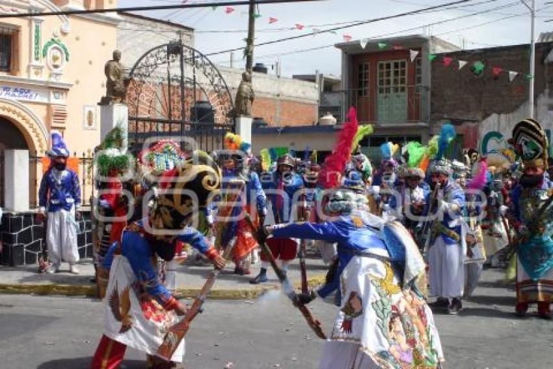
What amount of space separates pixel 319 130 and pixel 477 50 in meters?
6.37

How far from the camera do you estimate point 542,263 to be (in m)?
8.38

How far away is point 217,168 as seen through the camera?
533cm

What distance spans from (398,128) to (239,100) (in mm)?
13251

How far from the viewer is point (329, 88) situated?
43531 millimetres

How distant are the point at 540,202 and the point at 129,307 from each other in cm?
523

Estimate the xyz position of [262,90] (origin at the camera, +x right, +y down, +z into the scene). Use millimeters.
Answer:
(-726, -4843, 37531)

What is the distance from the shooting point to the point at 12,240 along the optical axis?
11016 mm

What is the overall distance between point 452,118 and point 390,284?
21373 mm

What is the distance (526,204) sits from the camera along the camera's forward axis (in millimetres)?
8516

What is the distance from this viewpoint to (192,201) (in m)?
5.18

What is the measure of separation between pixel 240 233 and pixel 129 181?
2156 mm

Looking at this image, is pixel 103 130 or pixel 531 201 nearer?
pixel 531 201

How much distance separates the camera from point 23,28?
19.7 metres

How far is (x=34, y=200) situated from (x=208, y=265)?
540 cm

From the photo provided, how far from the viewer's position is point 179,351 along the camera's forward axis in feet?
17.8

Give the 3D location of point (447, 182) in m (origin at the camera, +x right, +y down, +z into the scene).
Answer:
(2.03, -0.02, 8.55)

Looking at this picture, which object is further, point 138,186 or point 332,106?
point 332,106

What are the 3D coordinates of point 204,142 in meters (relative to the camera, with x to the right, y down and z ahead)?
(-1.54, -0.90, 15.49)

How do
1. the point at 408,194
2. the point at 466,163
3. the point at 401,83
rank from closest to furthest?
the point at 408,194
the point at 466,163
the point at 401,83

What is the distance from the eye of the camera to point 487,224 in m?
12.7

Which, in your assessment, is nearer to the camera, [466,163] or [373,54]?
[466,163]

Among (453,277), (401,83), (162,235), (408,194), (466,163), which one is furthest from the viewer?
(401,83)
